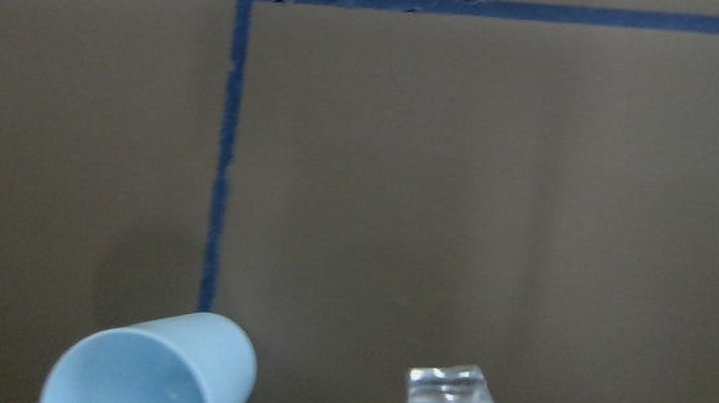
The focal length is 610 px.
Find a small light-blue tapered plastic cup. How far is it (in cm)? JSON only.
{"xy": [174, 377], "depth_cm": 33.0}
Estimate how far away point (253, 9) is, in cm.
35.0
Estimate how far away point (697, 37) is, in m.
0.318
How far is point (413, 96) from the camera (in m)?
0.334
